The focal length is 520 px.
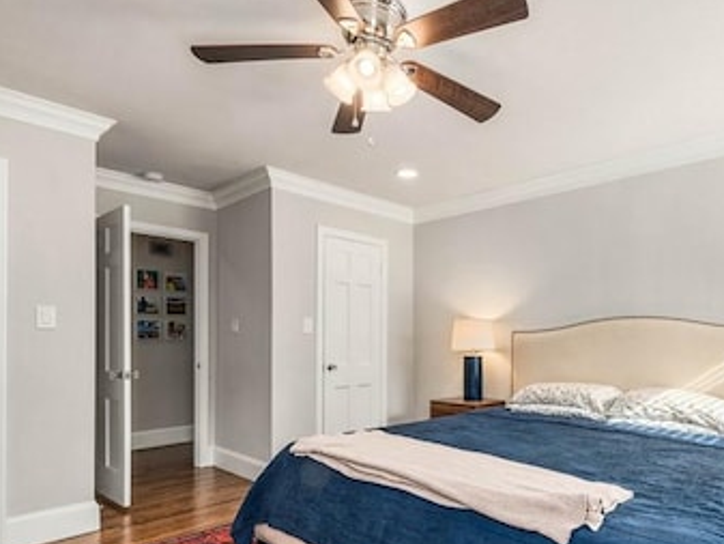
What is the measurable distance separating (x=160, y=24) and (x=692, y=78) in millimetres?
2417

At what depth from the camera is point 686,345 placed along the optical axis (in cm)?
295

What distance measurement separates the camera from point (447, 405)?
13.6 ft

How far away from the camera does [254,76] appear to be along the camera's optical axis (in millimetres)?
2919

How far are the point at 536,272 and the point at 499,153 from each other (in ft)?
3.40

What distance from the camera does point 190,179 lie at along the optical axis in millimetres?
4786

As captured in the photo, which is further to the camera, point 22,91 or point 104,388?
point 104,388

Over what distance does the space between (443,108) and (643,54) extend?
3.57 ft

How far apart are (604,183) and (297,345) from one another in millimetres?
2731

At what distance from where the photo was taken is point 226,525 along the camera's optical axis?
3.23 meters

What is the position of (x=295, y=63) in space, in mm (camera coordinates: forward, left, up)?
(2747, 258, 960)

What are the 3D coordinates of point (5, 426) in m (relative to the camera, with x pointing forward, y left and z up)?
(3.20, 1.85, -0.88)

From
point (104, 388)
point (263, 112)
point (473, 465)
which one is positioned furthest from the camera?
point (104, 388)

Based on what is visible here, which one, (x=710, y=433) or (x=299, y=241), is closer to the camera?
(x=710, y=433)

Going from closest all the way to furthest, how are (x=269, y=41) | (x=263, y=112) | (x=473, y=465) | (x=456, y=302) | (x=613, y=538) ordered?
(x=613, y=538), (x=473, y=465), (x=269, y=41), (x=263, y=112), (x=456, y=302)

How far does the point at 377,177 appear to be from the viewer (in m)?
4.39

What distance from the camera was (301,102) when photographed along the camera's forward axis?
3157 millimetres

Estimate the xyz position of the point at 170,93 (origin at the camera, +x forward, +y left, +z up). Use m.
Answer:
(3.21, 0.94, 0.91)

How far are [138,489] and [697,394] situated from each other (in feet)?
13.5

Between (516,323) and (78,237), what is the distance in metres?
3.06

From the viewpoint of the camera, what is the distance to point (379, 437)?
94.4 inches

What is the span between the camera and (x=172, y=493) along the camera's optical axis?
13.4 ft

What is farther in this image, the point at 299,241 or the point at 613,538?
the point at 299,241
